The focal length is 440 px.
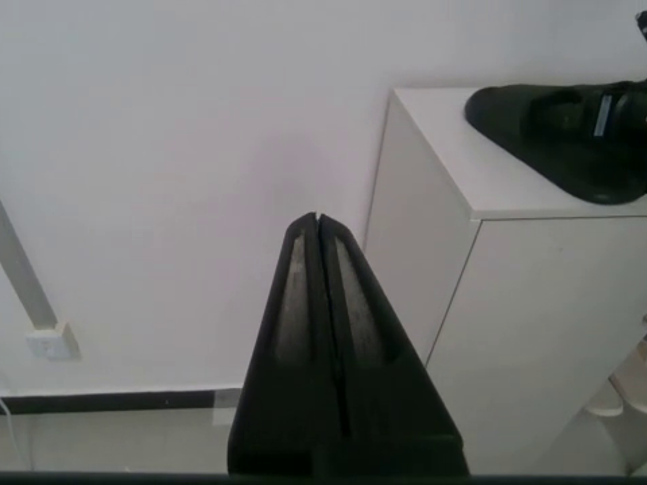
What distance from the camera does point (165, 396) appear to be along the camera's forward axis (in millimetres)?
987

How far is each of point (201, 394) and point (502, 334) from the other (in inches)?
28.93

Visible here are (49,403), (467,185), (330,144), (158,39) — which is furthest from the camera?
(49,403)

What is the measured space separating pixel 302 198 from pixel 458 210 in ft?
1.137

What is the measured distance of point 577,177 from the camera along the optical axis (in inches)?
16.83

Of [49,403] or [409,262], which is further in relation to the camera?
[49,403]

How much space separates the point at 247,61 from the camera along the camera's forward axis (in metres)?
0.586

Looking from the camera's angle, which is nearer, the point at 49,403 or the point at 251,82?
the point at 251,82

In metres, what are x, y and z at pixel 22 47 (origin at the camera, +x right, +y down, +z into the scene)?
(-0.391, -0.254, 0.524)

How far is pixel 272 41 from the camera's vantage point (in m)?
0.577

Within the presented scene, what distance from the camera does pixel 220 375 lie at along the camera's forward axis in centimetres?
98.5

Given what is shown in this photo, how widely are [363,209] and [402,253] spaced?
17.5cm

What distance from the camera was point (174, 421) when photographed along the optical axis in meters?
1.012

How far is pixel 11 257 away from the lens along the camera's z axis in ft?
2.252

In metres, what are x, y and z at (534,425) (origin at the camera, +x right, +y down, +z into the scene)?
(0.332, 0.290, 0.714)

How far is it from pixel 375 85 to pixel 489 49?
0.168 m

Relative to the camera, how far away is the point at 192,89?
593mm

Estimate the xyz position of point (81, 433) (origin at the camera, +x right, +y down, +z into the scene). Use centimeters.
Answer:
(-57.2, 45.2, 95.9)

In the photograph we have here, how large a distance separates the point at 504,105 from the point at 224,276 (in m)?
0.539

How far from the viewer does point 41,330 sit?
79.3 centimetres

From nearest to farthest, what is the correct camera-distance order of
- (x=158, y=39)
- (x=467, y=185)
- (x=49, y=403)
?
(x=467, y=185)
(x=158, y=39)
(x=49, y=403)

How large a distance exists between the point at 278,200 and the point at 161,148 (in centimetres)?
20.3
